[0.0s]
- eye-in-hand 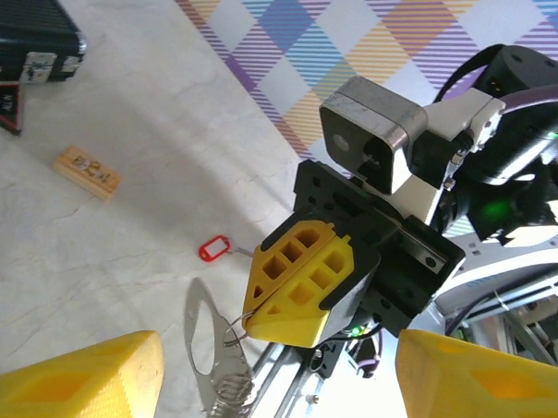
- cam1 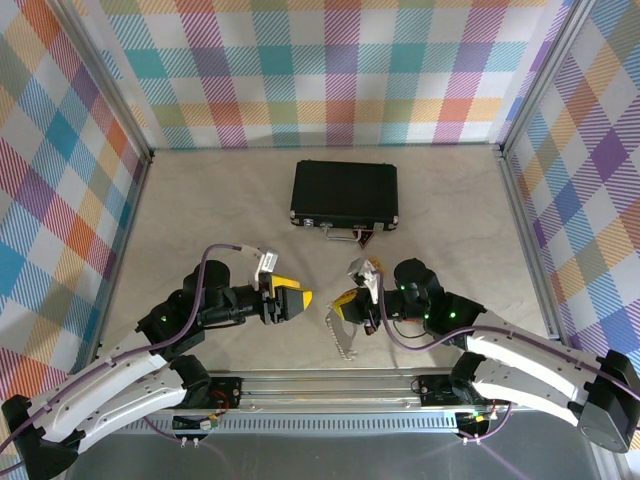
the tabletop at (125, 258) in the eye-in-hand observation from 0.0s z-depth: 35 centimeters
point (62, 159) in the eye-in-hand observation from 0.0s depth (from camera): 35 centimeters
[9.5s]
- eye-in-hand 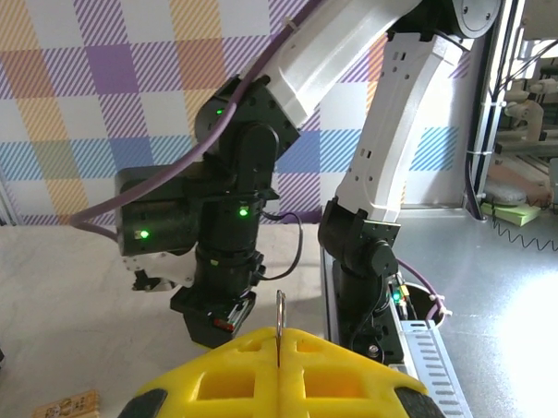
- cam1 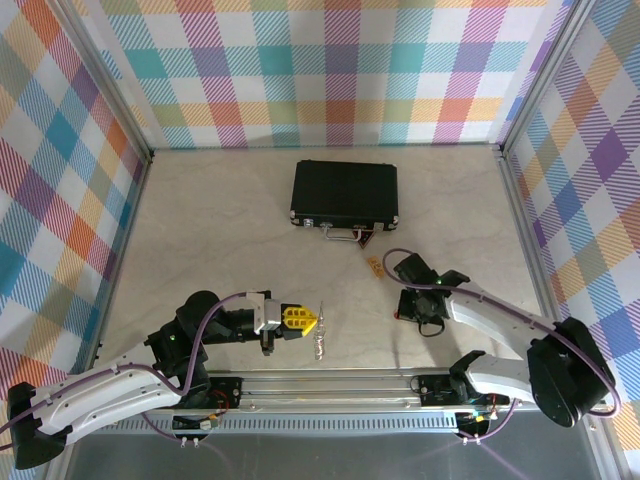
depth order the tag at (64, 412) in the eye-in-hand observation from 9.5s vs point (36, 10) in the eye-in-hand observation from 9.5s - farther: point (36, 10) in the eye-in-hand observation from 9.5s
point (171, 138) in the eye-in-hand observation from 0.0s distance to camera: 49 centimeters
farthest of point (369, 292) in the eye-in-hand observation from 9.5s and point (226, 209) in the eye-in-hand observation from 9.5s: point (369, 292) in the eye-in-hand observation from 9.5s
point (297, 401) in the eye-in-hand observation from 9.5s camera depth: 6 centimeters
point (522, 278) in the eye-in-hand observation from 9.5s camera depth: 53 centimeters
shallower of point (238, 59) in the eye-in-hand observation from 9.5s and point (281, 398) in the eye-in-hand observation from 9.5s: point (281, 398) in the eye-in-hand observation from 9.5s
